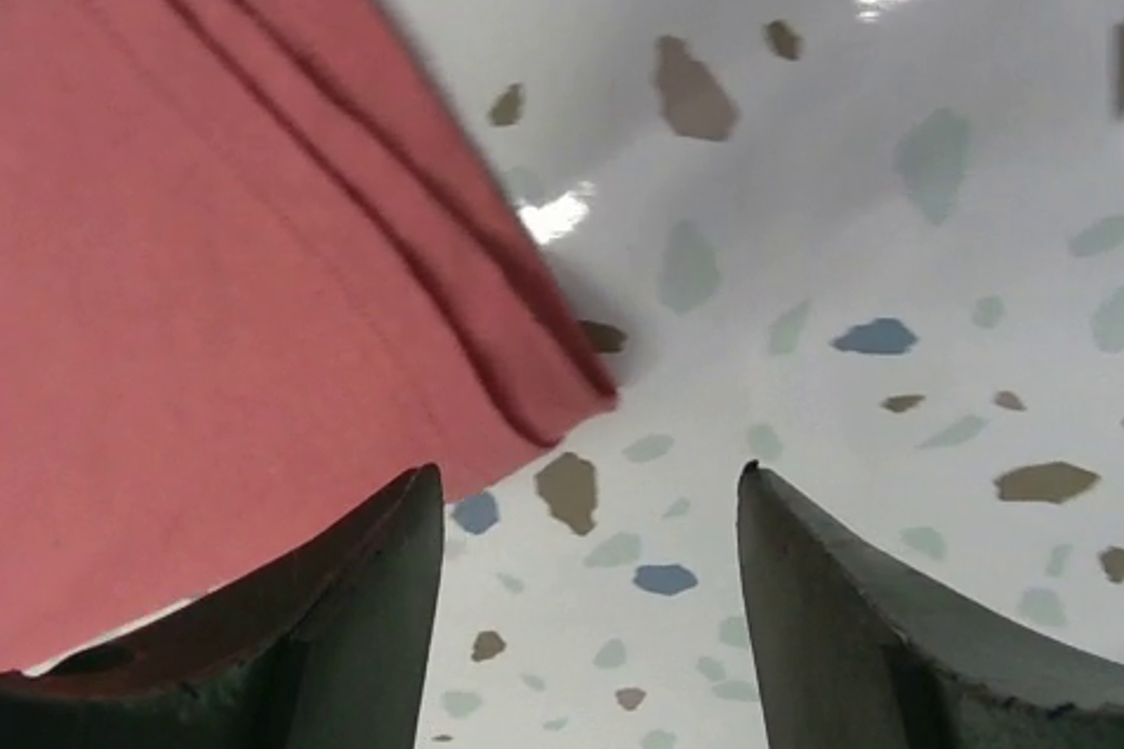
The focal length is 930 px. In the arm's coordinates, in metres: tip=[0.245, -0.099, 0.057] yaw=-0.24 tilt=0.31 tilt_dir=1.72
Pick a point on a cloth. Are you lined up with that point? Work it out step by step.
Cloth: at (182, 269)
Spot straight below the gripper: (619, 324)
Error right in the image ≈ -0.093 m
Error up in the image ≈ 0.008 m
Image right, in the arm's axes = (cos(yaw), sin(yaw)) = (cos(-0.24), sin(-0.24)) = (0.971, -0.238)
Image up, in the arm's axes = (-sin(yaw), cos(yaw)) = (0.238, 0.971)
Move = error right * image right + error up * image up = -0.093 * (0.971, -0.238) + 0.008 * (0.238, 0.971) = (-0.088, 0.030) m
Goal = tip + move = (0.245, -0.099) + (-0.088, 0.030) = (0.157, -0.069) m
Length of the move = sqrt((-0.088)^2 + 0.030^2) = 0.093 m
Lined up (within 0.02 m)? 0.093 >= 0.02, so no
